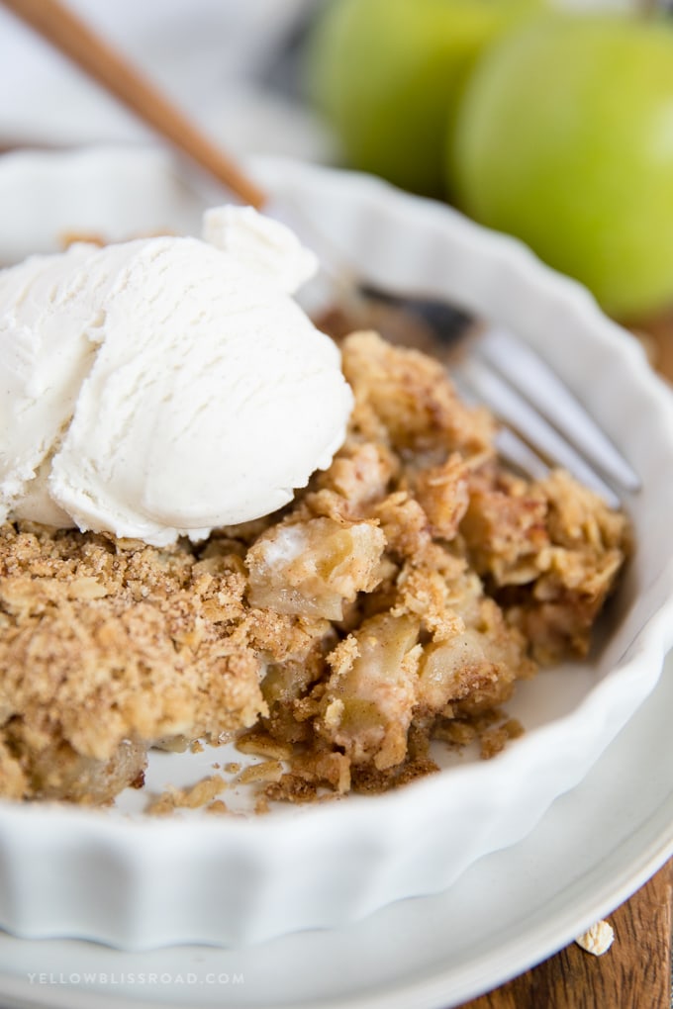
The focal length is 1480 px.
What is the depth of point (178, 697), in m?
0.197
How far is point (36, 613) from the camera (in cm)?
20.2
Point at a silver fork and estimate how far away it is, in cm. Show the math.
Pixel: (523, 401)
Opposite edges: (363, 288), (624, 494)
Apparent size = sqrt((624 - 363)^2 + (494 - 288)^2) = 333 px
True size ≈ 6.0 cm
Distance = focal length * true size / apparent size = 1480 * 6.0 / 333 = 26.7 cm
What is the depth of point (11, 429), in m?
0.210
